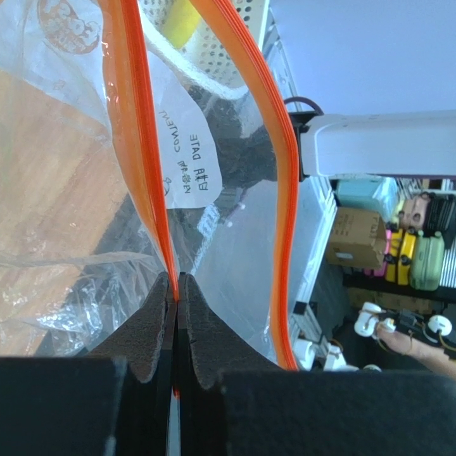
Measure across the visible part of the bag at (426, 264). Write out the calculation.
Actual size ≈ 48.8 cm
Endpoints: (424, 290), (430, 236)
Apparent size = √((430 - 424)² + (290 - 236)²) = 54 px
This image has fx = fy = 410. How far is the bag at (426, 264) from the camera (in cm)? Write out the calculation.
Depth = focal length · actual size / apparent size = 410 · 48.8 / 54 = 370.5 cm
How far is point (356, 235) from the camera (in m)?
3.281
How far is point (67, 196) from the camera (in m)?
0.377
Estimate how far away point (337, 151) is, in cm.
42.0
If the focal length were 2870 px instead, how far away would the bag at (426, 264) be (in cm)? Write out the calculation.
Depth = focal length · actual size / apparent size = 2870 · 48.8 / 54 = 2593.6 cm
